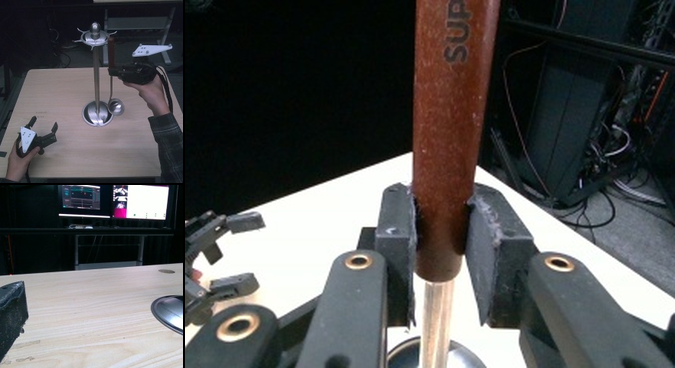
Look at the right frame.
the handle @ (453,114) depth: 8 cm
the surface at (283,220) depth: 52 cm
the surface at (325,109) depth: 108 cm
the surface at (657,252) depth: 135 cm
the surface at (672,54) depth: 86 cm
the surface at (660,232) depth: 143 cm
